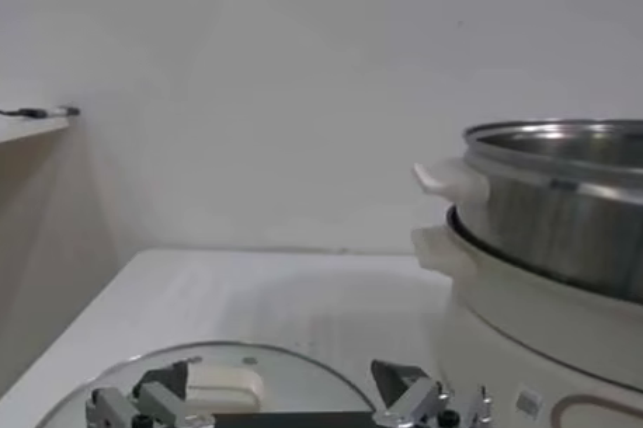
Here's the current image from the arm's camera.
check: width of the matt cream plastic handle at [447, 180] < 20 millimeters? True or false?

false

